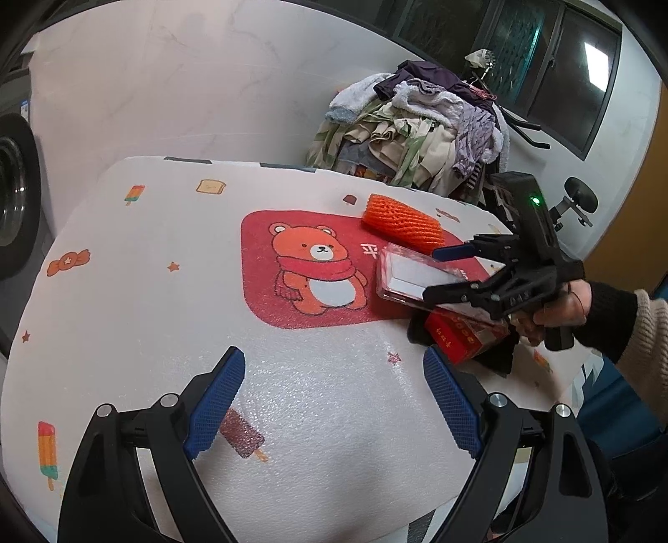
Along the viewing direction, how far away is the box near 400,272? A rough figure will do. about 25cm
How far is the sleeve near 403,225 from where the picture was taken? A rough figure will do. about 34cm
Can you tell how far pixel 352,384 is from the camera? A rough figure will do. about 19cm
For this image, determine the depth of the white foam cover near 146,292. A rough figure will do. about 18cm
Quick one: depth of pixel 202,462? A rough figure will do. about 11cm
In terms of distance from the camera, by what margin does pixel 264,60 exceed pixel 410,401? A rough figure will do. about 50cm
How much greater is the camera distance to pixel 277,161 than to pixel 497,280? A rough figure will do. about 86cm
